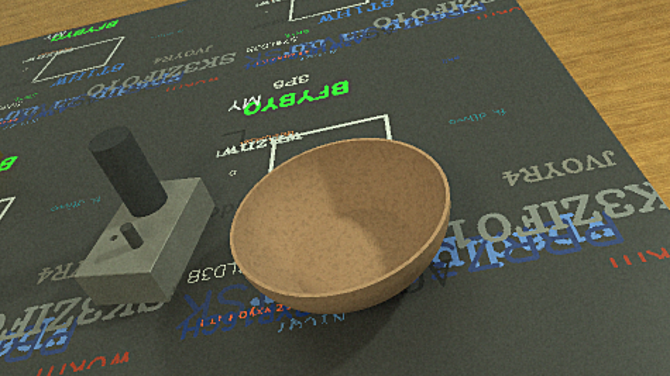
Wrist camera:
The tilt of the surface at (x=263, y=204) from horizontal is 73 degrees.
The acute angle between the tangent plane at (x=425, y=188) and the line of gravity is 29 degrees.
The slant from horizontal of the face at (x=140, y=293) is 90 degrees.
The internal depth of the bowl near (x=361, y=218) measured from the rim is 4 centimetres.
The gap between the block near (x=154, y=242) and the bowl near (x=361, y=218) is 5 centimetres.
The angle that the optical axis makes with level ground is 38 degrees.
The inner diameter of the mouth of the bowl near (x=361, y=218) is 12 centimetres.
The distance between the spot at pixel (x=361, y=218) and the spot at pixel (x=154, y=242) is 13 centimetres.
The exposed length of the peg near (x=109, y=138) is 5 centimetres.
